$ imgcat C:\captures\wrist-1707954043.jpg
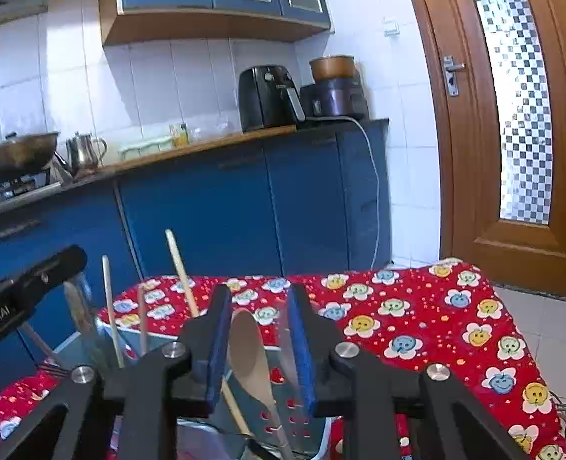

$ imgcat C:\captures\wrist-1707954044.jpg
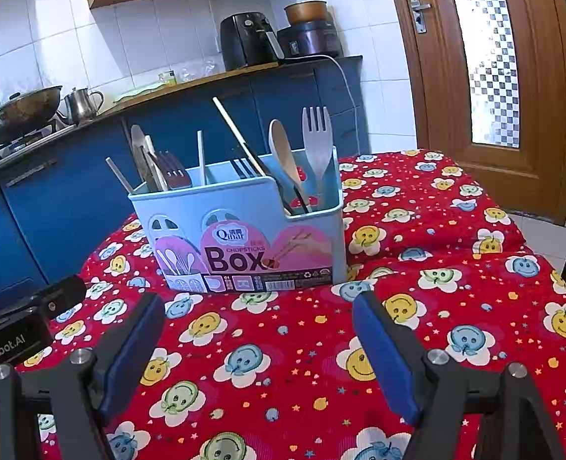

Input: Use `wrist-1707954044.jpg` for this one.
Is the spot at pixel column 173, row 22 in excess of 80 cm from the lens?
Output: Yes
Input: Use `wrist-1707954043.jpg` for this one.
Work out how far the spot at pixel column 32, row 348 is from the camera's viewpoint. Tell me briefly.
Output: 53 cm or so.
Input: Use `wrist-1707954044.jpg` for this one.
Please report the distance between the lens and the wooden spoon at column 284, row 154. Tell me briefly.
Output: It's about 26 cm away.
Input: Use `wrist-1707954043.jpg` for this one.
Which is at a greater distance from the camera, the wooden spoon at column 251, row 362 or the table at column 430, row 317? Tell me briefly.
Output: I think the table.
